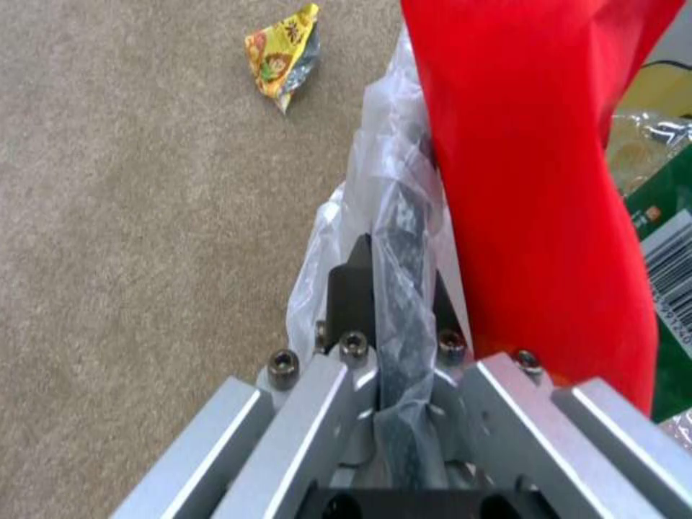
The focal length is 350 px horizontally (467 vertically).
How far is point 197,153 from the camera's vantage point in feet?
1.257

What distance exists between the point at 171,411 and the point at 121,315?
0.085 metres

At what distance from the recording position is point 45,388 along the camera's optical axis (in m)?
0.303

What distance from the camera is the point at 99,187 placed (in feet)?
1.178

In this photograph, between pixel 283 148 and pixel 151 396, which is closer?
pixel 151 396

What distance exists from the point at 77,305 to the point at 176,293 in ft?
0.290

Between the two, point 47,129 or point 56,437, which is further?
point 47,129

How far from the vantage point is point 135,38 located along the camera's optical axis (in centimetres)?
41.6

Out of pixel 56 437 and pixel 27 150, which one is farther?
pixel 27 150

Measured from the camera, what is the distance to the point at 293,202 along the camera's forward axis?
38.0 centimetres

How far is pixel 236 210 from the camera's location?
37.0cm

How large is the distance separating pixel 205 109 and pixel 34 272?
8.06 inches

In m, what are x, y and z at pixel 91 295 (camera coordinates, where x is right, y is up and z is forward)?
(-0.238, -0.023, 0.329)

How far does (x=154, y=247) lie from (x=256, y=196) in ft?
0.352

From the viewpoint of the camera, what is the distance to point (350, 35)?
1.513 feet

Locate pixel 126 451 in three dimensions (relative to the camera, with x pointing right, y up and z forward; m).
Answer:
(-0.185, -0.120, 0.296)

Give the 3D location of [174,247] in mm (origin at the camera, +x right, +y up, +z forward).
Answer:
(-170, 11, 351)

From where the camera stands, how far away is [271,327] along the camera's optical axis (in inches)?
13.40

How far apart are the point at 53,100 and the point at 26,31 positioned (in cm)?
8.5

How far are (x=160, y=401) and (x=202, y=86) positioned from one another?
0.265 m

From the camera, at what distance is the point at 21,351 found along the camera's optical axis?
308 mm
